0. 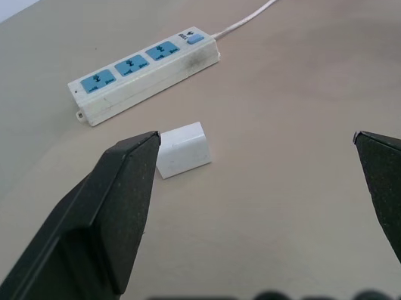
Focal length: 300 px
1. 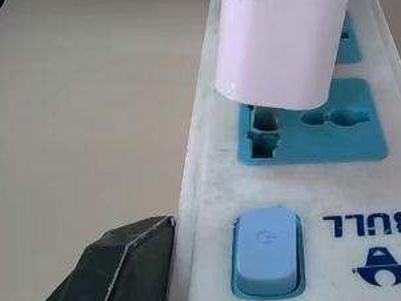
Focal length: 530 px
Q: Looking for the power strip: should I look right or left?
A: right
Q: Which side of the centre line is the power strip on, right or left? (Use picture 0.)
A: left
